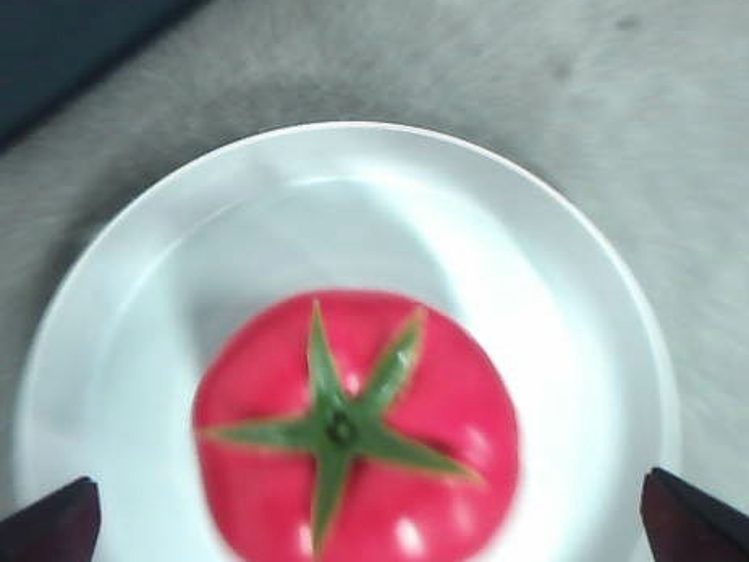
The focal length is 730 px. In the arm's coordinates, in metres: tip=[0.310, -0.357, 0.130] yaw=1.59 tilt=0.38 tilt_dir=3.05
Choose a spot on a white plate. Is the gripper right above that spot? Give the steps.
White plate: at (421, 214)
Where the gripper would land: (372, 454)
Error right in the image ≈ 0.016 m
Error up in the image ≈ 0.062 m
Image right, in the arm's axes = (cos(yaw), sin(yaw)) = (cos(1.59), sin(1.59)) = (-0.019, 1.000)
Image up, in the arm's axes = (-sin(yaw), cos(yaw)) = (-1.000, -0.019)
Move = error right · image right + error up · image up = 0.016 · (-0.019, 1.000) + 0.062 · (-1.000, -0.019) = (-0.062, 0.015) m
Goal = tip + move = (0.310, -0.357) + (-0.062, 0.015) = (0.248, -0.342) m
Length of the move = √((-0.062)² + 0.015²) = 0.064 m
Lined up (within 0.02 m)? 0.064 ≥ 0.02, so no
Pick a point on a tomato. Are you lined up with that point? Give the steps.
Tomato: at (356, 420)
Where the gripper would land: (372, 454)
Error right in the image ≈ -0.004 m
Error up in the image ≈ 0.007 m
Image right, in the arm's axes = (cos(yaw), sin(yaw)) = (cos(1.59), sin(1.59)) = (-0.019, 1.000)
Image up, in the arm's axes = (-sin(yaw), cos(yaw)) = (-1.000, -0.019)
Move = error right · image right + error up · image up = -0.004 · (-0.019, 1.000) + 0.007 · (-1.000, -0.019) = (-0.007, -0.004) m
Goal = tip + move = (0.310, -0.357) + (-0.007, -0.004) = (0.303, -0.361) m
Length of the move = √((-0.007)² + (-0.004)²) = 0.008 m
Lined up (within 0.02 m)? 0.008 < 0.02, so yes
